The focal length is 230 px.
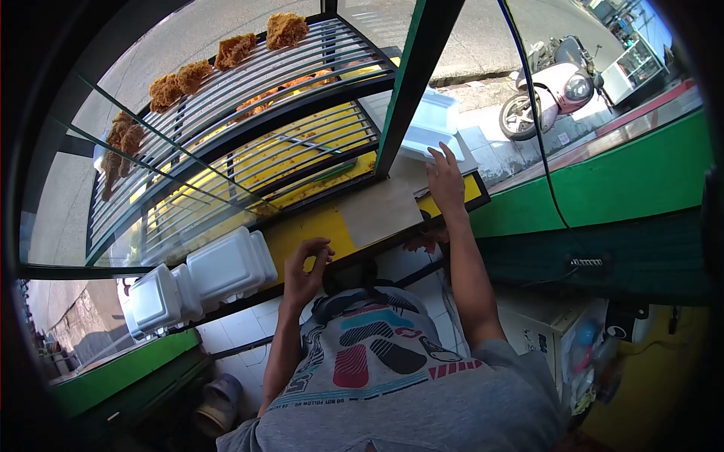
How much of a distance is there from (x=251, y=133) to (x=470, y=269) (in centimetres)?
39.7

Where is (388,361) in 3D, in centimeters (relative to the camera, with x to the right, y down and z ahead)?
(2.5, 16.3, 23.6)

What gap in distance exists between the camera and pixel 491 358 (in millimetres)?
247

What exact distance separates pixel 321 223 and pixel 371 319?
11.10 inches

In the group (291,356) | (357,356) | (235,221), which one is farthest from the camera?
(235,221)

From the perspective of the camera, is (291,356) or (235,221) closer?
(291,356)

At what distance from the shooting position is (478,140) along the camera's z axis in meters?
1.59

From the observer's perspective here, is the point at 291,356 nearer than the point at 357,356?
No

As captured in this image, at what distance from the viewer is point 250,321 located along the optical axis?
121.1 cm

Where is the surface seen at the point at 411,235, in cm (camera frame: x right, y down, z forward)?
(11.2, 3.1, 57.1)

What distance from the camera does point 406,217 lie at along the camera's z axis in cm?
55.0

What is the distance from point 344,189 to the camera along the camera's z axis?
1.782 ft

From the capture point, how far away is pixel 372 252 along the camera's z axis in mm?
567

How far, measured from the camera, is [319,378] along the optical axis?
218 millimetres

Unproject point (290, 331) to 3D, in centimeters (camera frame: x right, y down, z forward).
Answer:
(-13.5, 19.2, 36.0)

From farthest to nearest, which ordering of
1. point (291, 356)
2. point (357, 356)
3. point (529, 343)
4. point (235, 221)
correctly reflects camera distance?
point (529, 343), point (235, 221), point (291, 356), point (357, 356)

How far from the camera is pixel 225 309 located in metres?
0.47

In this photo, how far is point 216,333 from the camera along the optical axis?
117.0 cm

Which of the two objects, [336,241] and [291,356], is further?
[336,241]

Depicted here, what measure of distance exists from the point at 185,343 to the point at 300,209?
1.30m

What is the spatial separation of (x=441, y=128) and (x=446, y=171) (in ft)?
0.77

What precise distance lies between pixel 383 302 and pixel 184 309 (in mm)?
449

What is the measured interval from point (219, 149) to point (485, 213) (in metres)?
0.84
